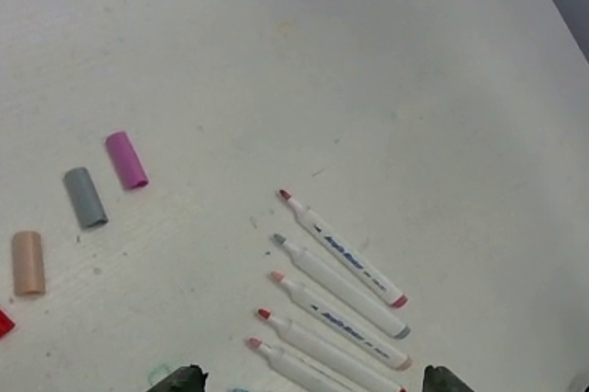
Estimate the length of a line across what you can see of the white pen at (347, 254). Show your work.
Physical span: about 11.3 cm
Endpoints: (280, 192), (402, 305)
Span in the image = sqrt((402 - 280)^2 + (305 - 192)^2) = 166 px
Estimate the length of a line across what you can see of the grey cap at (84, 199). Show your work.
Physical span: about 3.2 cm
Endpoints: (73, 168), (95, 226)
Span in the image = sqrt((95 - 73)^2 + (226 - 168)^2) = 62 px
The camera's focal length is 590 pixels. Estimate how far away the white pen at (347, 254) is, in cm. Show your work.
Depth = focal length * physical span / span in the image = 590 * 11.3 / 166 = 40.2 cm
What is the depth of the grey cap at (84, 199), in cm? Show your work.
Depth = focal length * physical span / span in the image = 590 * 3.2 / 62 = 30.5 cm
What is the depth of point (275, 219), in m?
0.371
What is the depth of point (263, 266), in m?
0.359
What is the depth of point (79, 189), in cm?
30.3
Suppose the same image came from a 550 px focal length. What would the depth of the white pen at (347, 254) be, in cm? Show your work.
Depth = focal length * physical span / span in the image = 550 * 11.3 / 166 = 37.4 cm
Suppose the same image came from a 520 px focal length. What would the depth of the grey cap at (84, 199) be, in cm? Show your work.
Depth = focal length * physical span / span in the image = 520 * 3.2 / 62 = 26.8 cm
